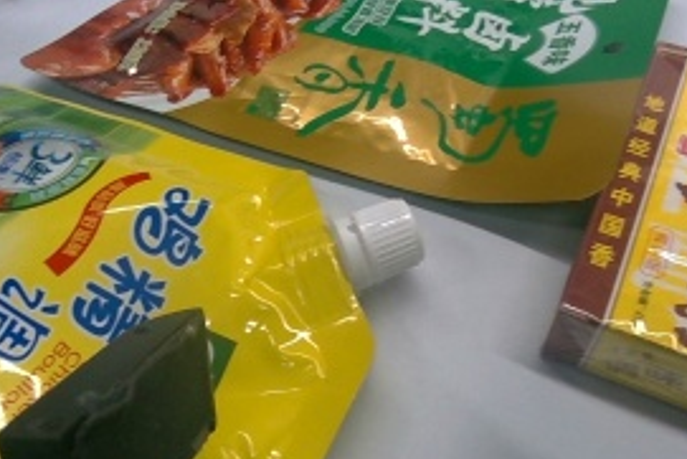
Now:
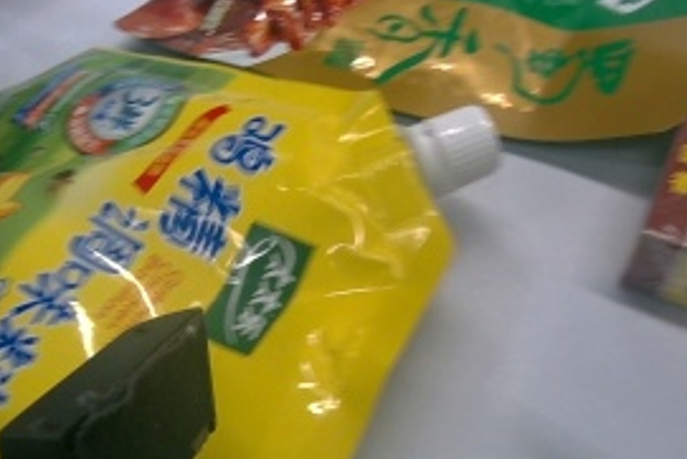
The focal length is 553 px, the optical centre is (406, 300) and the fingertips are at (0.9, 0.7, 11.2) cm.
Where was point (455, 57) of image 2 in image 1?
[381, 110]
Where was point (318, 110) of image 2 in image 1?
[243, 187]
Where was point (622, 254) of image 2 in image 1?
[545, 322]
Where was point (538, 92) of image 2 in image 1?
[463, 150]
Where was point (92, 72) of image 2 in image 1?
out of view
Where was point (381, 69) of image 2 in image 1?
[305, 120]
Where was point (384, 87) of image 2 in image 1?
[308, 139]
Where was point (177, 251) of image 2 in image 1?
[90, 339]
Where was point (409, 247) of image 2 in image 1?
[333, 345]
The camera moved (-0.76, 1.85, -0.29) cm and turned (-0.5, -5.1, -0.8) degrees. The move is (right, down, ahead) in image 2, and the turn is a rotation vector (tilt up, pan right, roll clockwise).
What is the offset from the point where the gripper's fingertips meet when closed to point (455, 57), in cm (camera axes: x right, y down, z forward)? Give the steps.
In image 1: (381, 110)
Lens distortion: small
Without the rotation = (381, 110) rotated by (0.5, 5.1, 0.8) degrees = (433, 105)
Disparity in y = 105 - 57 = 48 px
Pixels from centre = 105 - 300 = -195 px
Depth = (focal length · move down - pixels from centre · move ahead) / disparity = (553 · 1.85 - (-195) · (-0.29)) / 48 = (1023.05 - 56.55) / 48 = 966.5 / 48 = 20.1 cm
Right of the camera = (x - centre x) · depth / focal length = (455 - 406) · 20.1 / 553 = 1.8 cm
Down from the camera = (y - centre y) · depth / focal length = (57 - 300) · 20.1 / 553 = -8.8 cm
From the fingertips = (right, down, depth) - fingertips = (1.8, -8.8, 20.1) - (0.9, 0.7, 11.2) = (0.9, -9.5, 8.9) cm
Would closing now pinch that exact spot? no
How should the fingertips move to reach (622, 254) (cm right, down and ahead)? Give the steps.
In image 1: (545, 322)
Lens distortion: small
Without the rotation = (545, 322) rotated by (0.5, 5.1, 0.8) degrees = (598, 320)
Disparity in y = 320 - 254 = 66 px
Pixels from centre = 320 - 300 = 20 px
Depth = (focal length · move down - pixels from centre · move ahead) / disparity = (553 · 1.85 - 20 · (-0.29)) / 66 = (1023.05 - (-5.8)) / 66 = 1028.85 / 66 = 15.6 cm
Right of the camera = (x - centre x) · depth / focal length = (622 - 406) · 15.6 / 553 = 6.1 cm
Down from the camera = (y - centre y) · depth / focal length = (254 - 300) · 15.6 / 553 = -1.3 cm
From the fingertips = (right, down, depth) - fingertips = (6.1, -1.3, 15.6) - (0.9, 0.7, 11.2) = (5.2, -2.0, 4.4) cm
Would closing now pinch that exact spot? no
